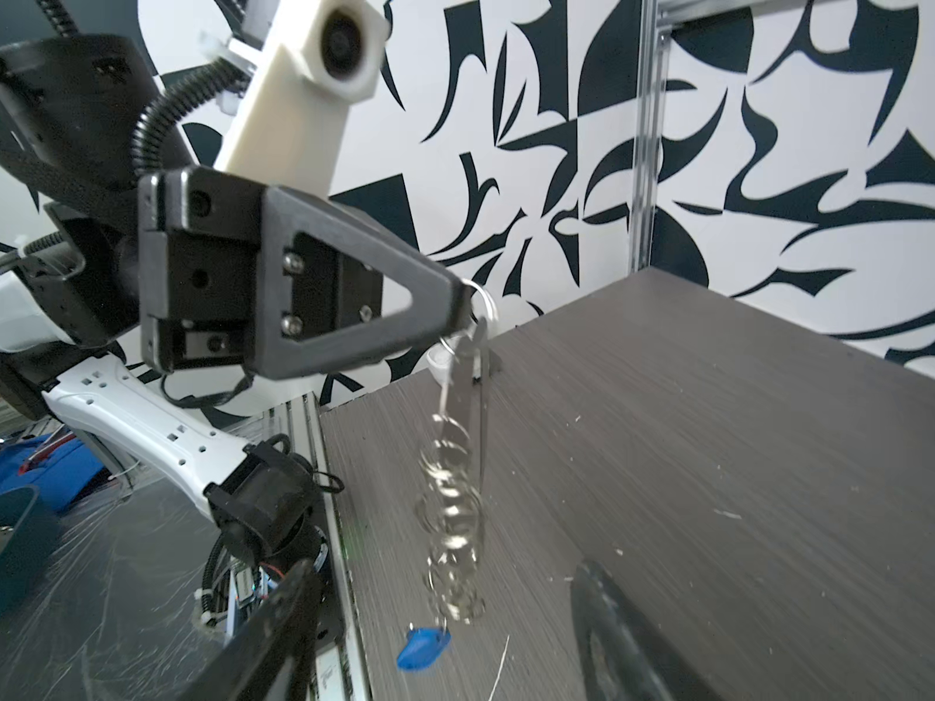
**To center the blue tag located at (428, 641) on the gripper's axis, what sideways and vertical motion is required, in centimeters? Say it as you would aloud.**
left one centimetre, down twenty-nine centimetres

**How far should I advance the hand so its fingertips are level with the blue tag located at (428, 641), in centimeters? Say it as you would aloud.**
fifteen centimetres

